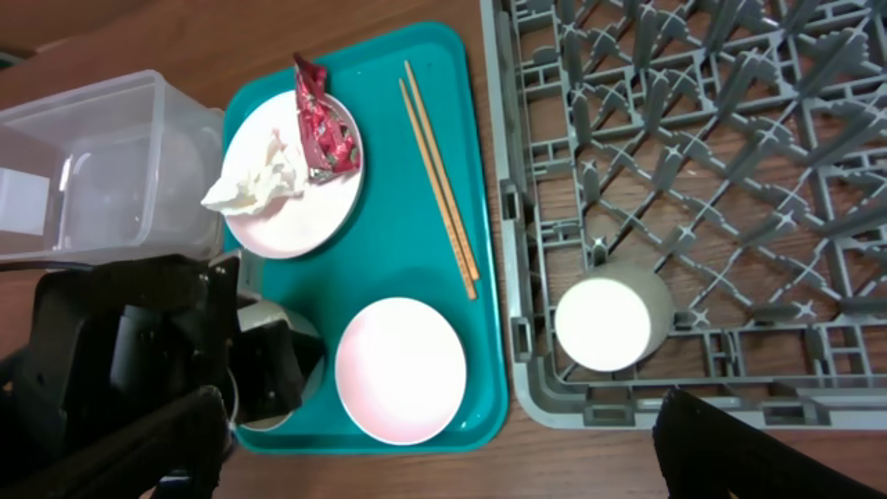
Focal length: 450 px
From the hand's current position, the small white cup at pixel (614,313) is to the right.
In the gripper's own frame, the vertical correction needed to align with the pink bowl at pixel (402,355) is 7.5 inches down.
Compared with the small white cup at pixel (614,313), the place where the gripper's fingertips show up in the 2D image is lower.
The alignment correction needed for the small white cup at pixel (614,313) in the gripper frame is 4.0 inches right and 2.9 inches down.
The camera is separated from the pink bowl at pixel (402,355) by 16.2 inches.
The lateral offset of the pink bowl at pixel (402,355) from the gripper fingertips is 1.4 inches left.
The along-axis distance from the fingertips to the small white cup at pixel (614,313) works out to 6.0 inches.
